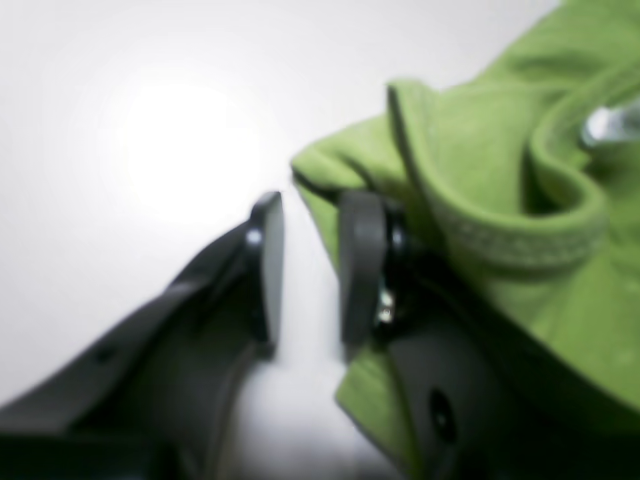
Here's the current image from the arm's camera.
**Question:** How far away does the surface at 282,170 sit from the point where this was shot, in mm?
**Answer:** 119

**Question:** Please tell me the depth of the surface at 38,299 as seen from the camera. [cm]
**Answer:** 10.4

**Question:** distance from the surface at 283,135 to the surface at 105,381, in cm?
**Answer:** 9.1

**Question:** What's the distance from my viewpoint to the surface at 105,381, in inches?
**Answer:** 2.0

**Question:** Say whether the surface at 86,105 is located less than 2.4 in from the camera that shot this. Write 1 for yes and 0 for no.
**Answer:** 0

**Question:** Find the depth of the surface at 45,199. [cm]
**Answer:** 10.8

